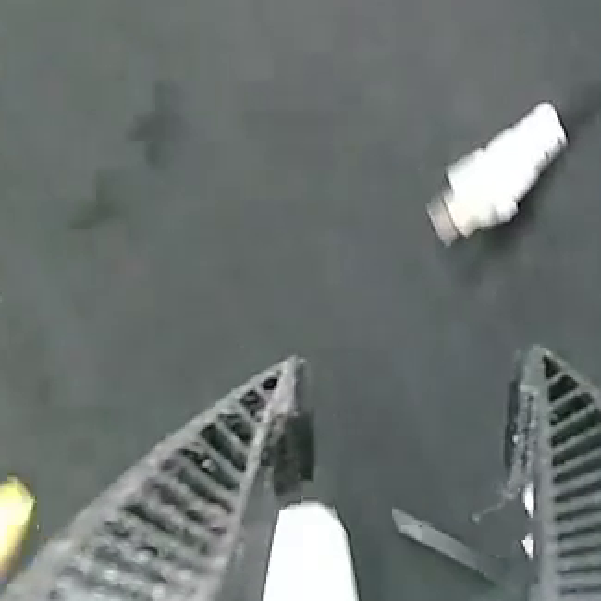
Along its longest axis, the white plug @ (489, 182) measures 5.3 centimeters.
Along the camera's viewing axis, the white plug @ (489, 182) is 27.2 centimeters out.
